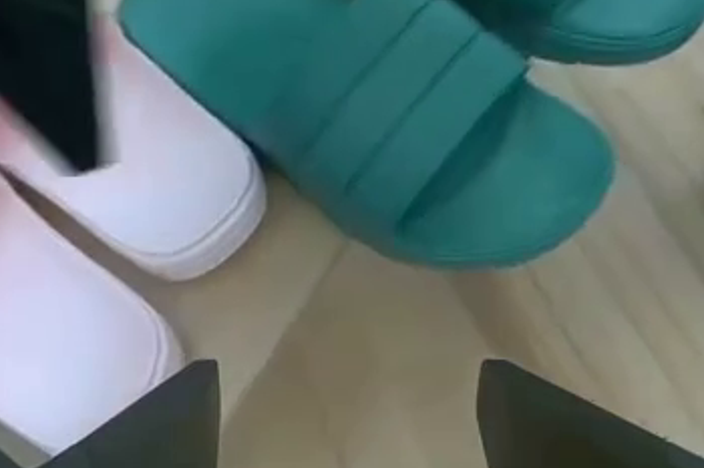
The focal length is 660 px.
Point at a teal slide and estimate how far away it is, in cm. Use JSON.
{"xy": [367, 85], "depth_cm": 26.7}
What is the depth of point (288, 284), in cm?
30.8
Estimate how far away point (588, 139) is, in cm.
27.9
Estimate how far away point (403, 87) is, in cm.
26.6
